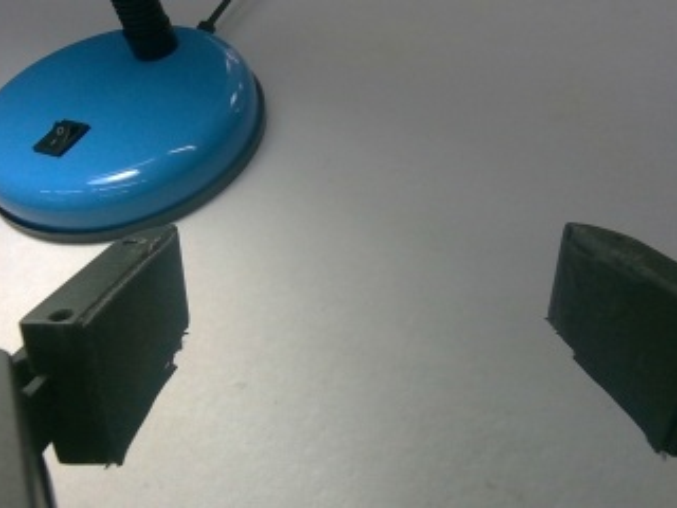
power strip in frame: N
camera range to the small black rocker switch: 20.3 centimeters
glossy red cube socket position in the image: no glossy red cube socket in this image
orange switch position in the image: no orange switch in this image
